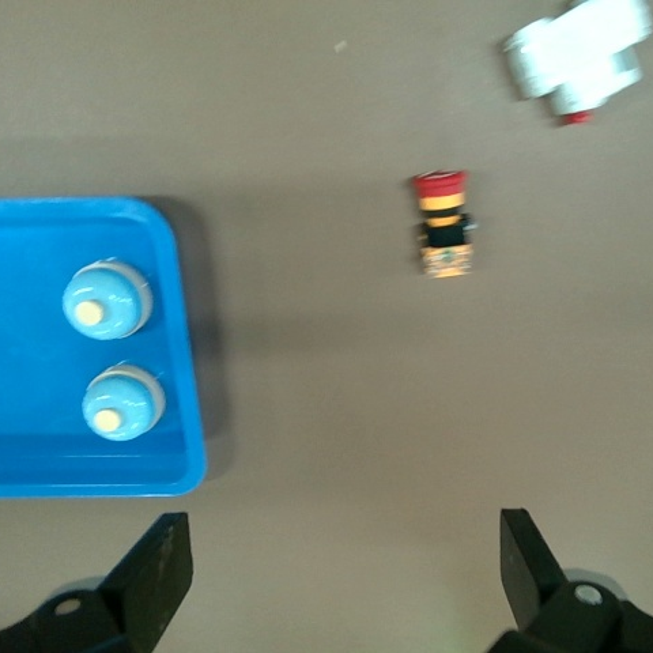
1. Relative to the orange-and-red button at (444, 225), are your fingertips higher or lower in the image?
In the image, the fingertips appear lower than the orange-and-red button at (444, 225).
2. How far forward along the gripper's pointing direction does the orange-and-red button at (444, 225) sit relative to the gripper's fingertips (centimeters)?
24.6 cm or so.
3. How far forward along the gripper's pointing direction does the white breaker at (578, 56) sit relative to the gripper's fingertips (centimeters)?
21.1 cm or so.
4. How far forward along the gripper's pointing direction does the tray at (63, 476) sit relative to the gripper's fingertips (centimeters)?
30.6 cm or so.
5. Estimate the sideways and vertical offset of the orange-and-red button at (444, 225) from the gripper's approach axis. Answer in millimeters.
You'd move 61 mm right and 110 mm up.
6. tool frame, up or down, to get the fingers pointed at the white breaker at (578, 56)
Go up.
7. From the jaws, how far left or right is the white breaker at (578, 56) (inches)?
That's 5.8 in right.
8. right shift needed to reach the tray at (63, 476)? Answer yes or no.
no
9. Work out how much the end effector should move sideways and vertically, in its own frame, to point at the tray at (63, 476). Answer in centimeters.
You'd move 27.6 cm left and 11.2 cm down.
